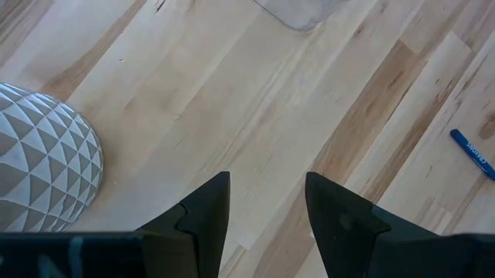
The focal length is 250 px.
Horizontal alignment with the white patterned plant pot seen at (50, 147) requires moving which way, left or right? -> Looks like left.
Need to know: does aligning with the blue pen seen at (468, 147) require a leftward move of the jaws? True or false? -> False
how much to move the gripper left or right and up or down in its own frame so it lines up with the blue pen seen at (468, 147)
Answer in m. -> You'd move 0.239 meters right and 0.048 meters down.
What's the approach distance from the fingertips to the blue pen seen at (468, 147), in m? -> Still 0.168 meters.
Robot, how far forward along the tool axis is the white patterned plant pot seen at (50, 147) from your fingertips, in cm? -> Roughly 4.3 centimeters.
